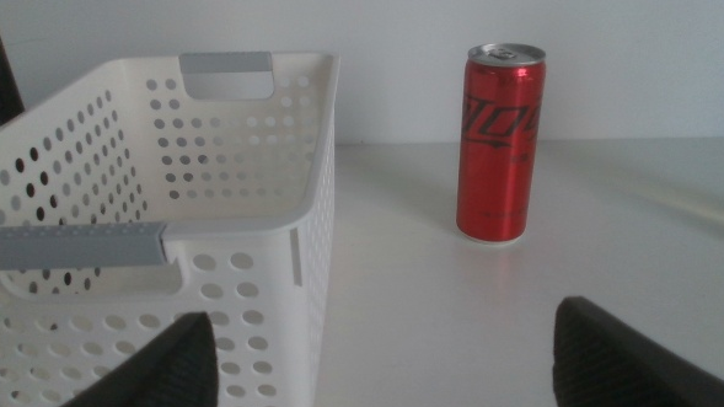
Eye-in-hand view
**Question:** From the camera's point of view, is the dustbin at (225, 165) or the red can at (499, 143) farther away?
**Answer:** the dustbin

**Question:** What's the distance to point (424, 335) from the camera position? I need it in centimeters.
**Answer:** 34.9 centimeters

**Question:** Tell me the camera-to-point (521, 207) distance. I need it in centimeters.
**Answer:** 43.6 centimeters

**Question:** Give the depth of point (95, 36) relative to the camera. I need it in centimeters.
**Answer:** 58.3 centimeters

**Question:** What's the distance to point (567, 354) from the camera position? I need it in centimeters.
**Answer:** 11.1 centimeters

